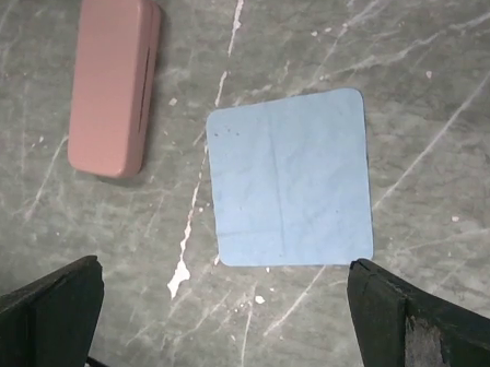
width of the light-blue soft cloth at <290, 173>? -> 13.4 centimeters
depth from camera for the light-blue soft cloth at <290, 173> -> 36.0 centimeters
